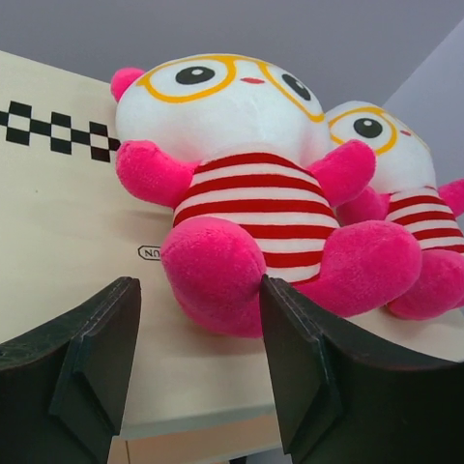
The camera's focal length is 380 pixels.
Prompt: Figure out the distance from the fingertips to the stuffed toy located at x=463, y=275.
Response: approximately 16.9cm

